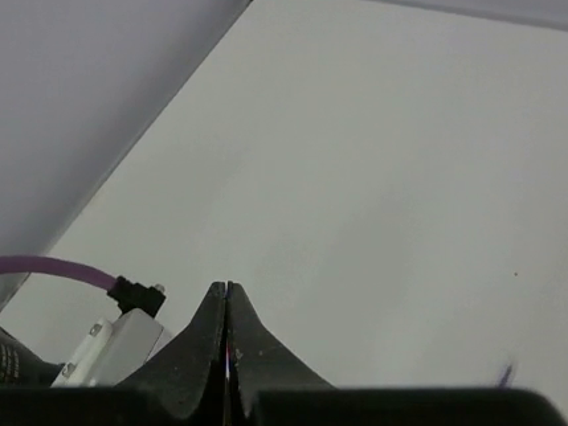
Q: Give me the depth of the enclosure walls at (x=9, y=65). I need it in centimeters.
A: Approx. 61.3 centimetres
Q: In three-dimensional space, how far apart are the point at (x=469, y=238) and the enclosure walls at (x=9, y=65)? I need it in centimeters.
A: Approx. 58.0 centimetres
Q: Checking: how far is the point at (x=527, y=156) from my camera right now? I need it in centimeters.
A: Approx. 62.3 centimetres
Q: What's the z-distance of the point at (x=469, y=238) from the camera? I need it in centimeters.
A: Approx. 58.2 centimetres
Q: Where along the depth axis is the point at (x=227, y=131), counting from the camera? I need it in centimeters.
A: Approx. 74.3 centimetres
